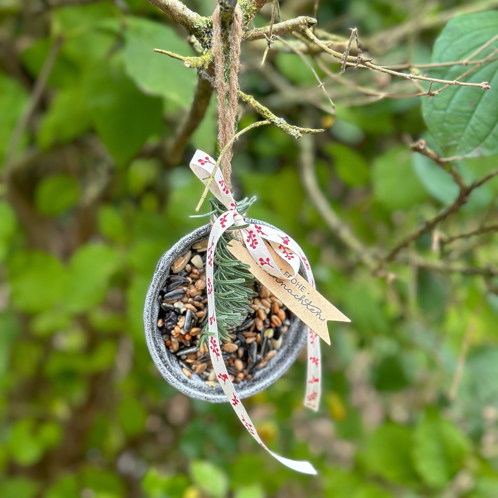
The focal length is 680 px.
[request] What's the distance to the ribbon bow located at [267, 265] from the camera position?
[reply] 0.34 m.
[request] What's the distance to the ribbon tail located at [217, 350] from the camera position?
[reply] 0.34 m.
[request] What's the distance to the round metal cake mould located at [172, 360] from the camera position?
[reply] 0.37 m.
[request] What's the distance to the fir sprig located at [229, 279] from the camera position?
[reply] 0.36 m.
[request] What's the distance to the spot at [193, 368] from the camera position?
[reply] 0.38 m.
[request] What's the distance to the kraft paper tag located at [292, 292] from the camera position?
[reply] 0.35 m.
